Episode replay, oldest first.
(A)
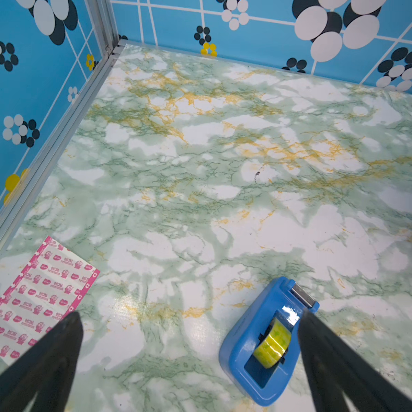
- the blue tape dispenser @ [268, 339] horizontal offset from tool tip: 81 mm to the right
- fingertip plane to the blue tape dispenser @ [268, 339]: 77 mm
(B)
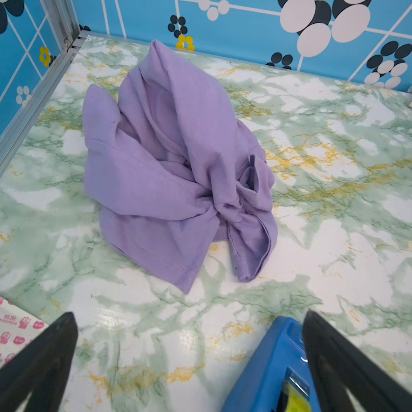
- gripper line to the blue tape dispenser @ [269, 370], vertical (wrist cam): 123 mm down
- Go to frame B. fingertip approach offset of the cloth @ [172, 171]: 165 mm
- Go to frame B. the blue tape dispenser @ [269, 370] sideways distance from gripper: 70 mm to the right
